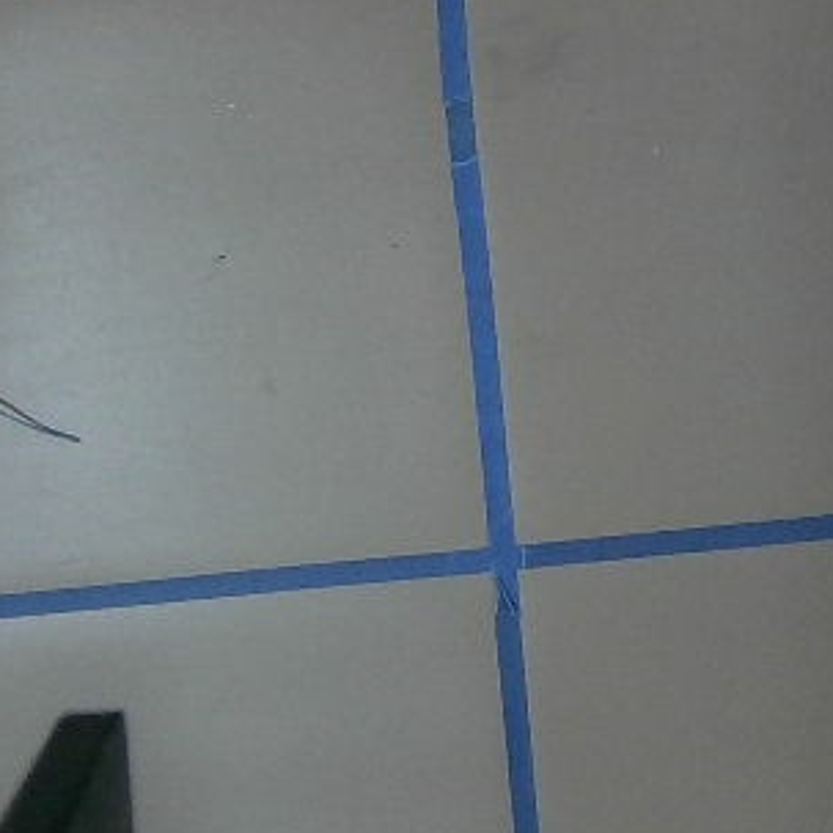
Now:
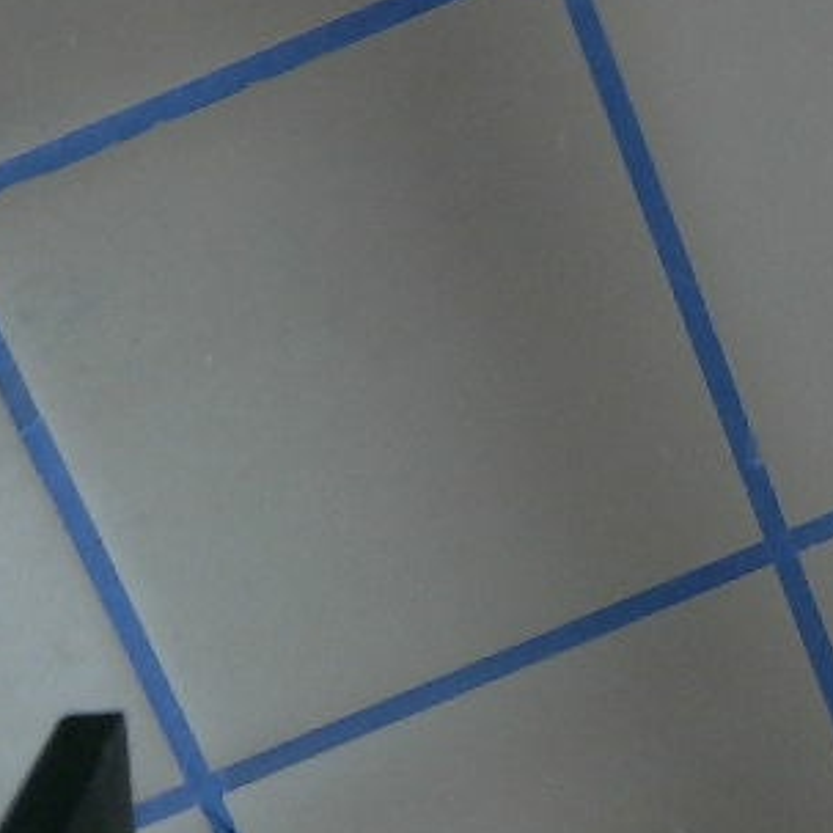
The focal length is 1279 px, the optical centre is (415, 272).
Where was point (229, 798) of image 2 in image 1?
[524, 574]
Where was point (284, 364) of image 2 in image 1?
[722, 175]
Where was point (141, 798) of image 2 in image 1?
[443, 548]
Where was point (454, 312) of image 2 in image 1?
out of view
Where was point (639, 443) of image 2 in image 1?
out of view
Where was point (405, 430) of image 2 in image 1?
[813, 274]
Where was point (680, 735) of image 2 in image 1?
out of view
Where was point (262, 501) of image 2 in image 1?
[653, 301]
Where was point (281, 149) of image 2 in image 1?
out of view
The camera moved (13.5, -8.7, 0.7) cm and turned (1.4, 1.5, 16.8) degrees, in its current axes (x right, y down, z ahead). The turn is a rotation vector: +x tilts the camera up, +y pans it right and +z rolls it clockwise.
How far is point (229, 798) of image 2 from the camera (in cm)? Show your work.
Match in image 1: (524, 574)
Lens distortion: small
Corrected for the turn = (524, 574) rotated by (-1.4, -1.5, -16.8) degrees = (579, 566)
Shift in x = 579 - 229 = 350 px
Pixels from centre = 579 - 415 = 164 px
Depth = (focal length * move right - pixels from centre * move ahead) / shift = (1279 * 13.5 - 164 * 0.7) / 350 = (17266.5 - 114.8) / 350 = 17151.7 / 350 = 49.0 cm
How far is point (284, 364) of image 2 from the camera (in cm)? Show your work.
Match in image 1: (722, 175)
Lens distortion: small
Corrected for the turn = (722, 175) rotated by (-1.4, -1.5, -16.8) degrees = (650, 127)
Shift in x = 650 - 284 = 366 px
Pixels from centre = 650 - 415 = 235 px
Depth = (focal length * move right - pixels from centre * move ahead) / shift = (1279 * 13.5 - 235 * 0.7) / 366 = (17266.5 - 164.5) / 366 = 17102 / 366 = 46.7 cm
